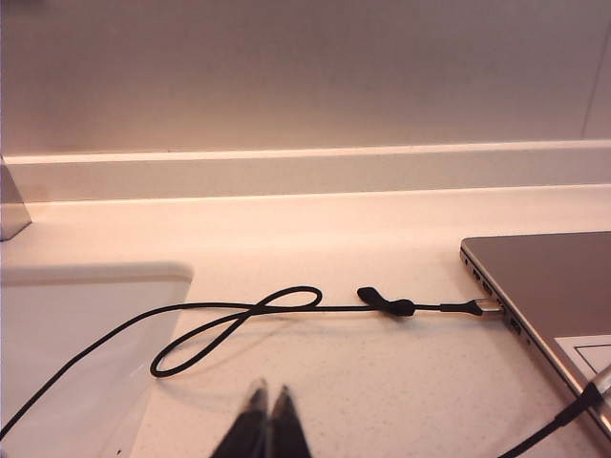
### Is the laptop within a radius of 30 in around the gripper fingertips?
Yep.

